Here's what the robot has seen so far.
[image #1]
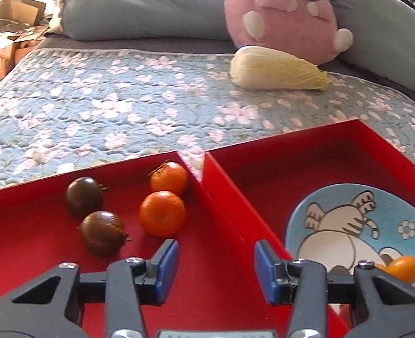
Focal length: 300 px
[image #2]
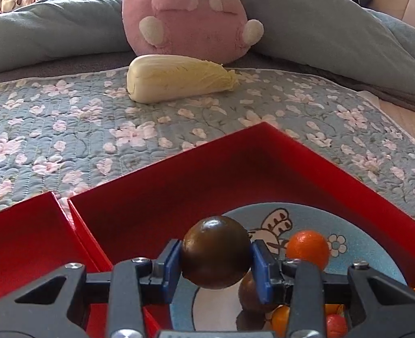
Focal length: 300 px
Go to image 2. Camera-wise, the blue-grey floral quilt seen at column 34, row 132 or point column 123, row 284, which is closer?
Point column 123, row 284.
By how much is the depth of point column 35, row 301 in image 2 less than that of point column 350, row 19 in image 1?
648mm.
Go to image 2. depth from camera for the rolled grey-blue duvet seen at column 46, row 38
597mm.
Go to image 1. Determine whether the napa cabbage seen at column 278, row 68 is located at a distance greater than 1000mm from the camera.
No.
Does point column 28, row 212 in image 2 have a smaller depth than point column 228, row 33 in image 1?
Yes.
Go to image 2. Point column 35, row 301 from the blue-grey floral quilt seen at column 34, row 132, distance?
397mm.
